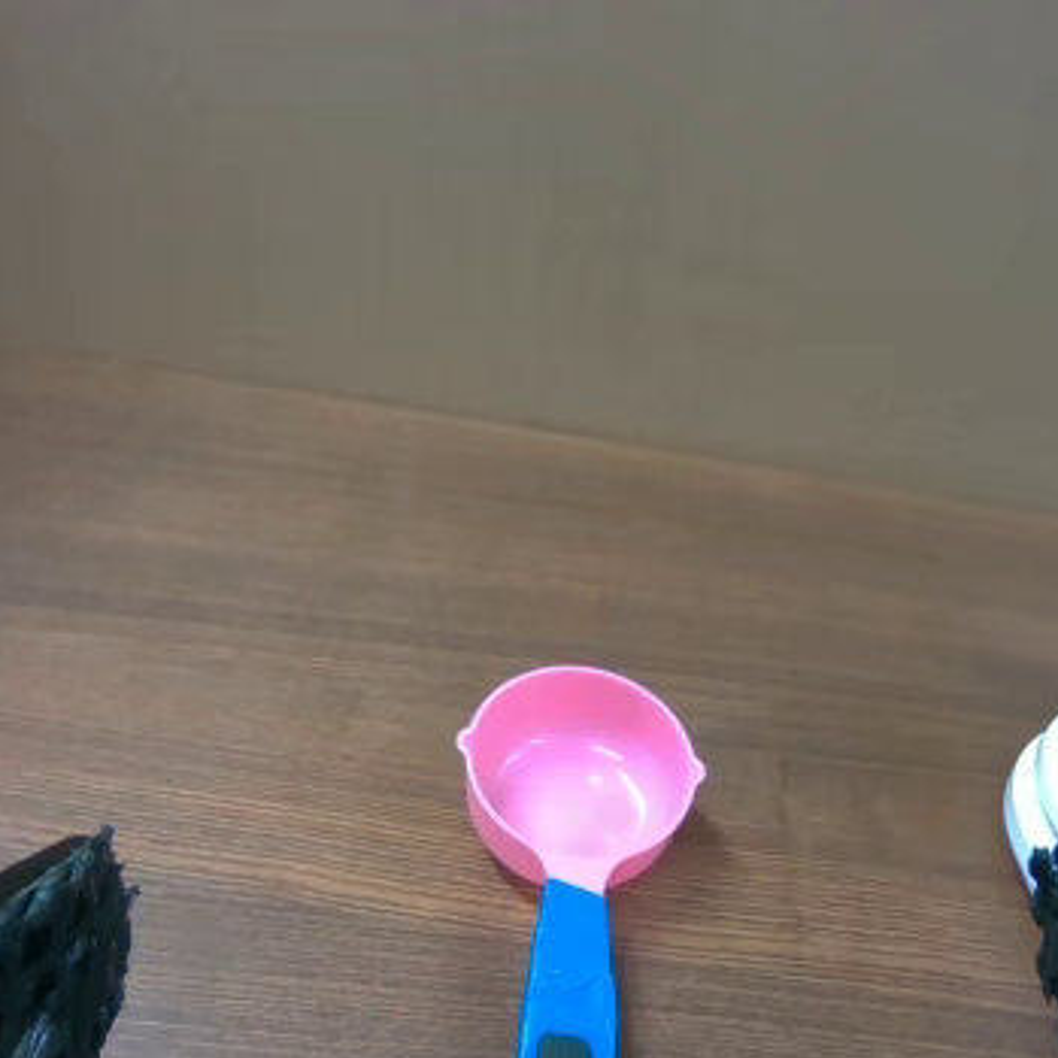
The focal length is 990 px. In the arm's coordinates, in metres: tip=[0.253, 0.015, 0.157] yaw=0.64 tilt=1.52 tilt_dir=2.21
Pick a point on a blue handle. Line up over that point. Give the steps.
Blue handle: pixel (565, 1041)
Going straight down, the gripper lands: below the picture
Error right in the picture ≈ 0.014 m
Error up in the picture ≈ 0.088 m
Picture right, in the arm's axes = (cos(yaw), sin(yaw)) = (cos(0.64), sin(0.64)) = (0.802, 0.597)
Picture up, in the arm's axes = (-sin(yaw), cos(yaw)) = (-0.597, 0.802)
Move = error right * picture right + error up * picture up = 0.014 * (0.802, 0.597) + 0.088 * (-0.597, 0.802) = (-0.041, 0.079) m
New position = tip + move = (0.253, 0.015) + (-0.041, 0.079) = (0.212, 0.094) m
Length of the move = sqrt((-0.041)^2 + 0.079^2) = 0.089 m
Lined up to begin with (within 0.02 m)? 0.089 >= 0.02, so no
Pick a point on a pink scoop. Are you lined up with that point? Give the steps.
Pink scoop: pixel (586, 771)
Going straight down, the gripper lands: below the picture
Error right in the picture ≈ 0.018 m
Error up in the picture ≈ 0.195 m
Picture right, in the arm's axes = (cos(yaw), sin(yaw)) = (cos(0.64), sin(0.64)) = (0.802, 0.597)
Picture up, in the arm's axes = (-sin(yaw), cos(yaw)) = (-0.597, 0.802)
Move = error right * picture right + error up * picture up = 0.018 * (0.802, 0.597) + 0.195 * (-0.597, 0.802) = (-0.102, 0.167) m
New position = tip + move = (0.253, 0.015) + (-0.102, 0.167) = (0.151, 0.182) m
Length of the move = sqrt((-0.102)^2 + 0.167^2) = 0.196 m
Lined up (within 0.02 m)? 0.196 >= 0.02, so no
